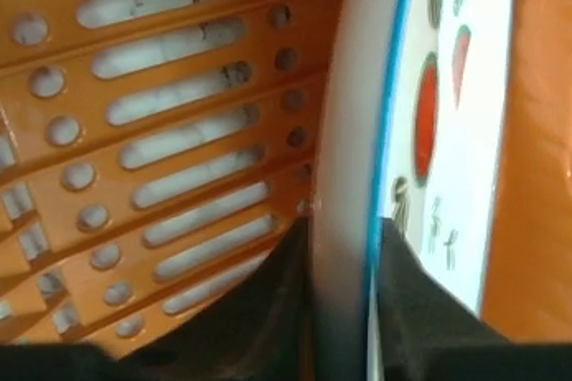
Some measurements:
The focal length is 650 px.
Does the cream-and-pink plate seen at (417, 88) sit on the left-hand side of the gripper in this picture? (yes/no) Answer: no
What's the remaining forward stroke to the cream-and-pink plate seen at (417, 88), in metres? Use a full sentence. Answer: Along the tool axis, the cream-and-pink plate seen at (417, 88) sits beyond the tool tip by 0.050 m.
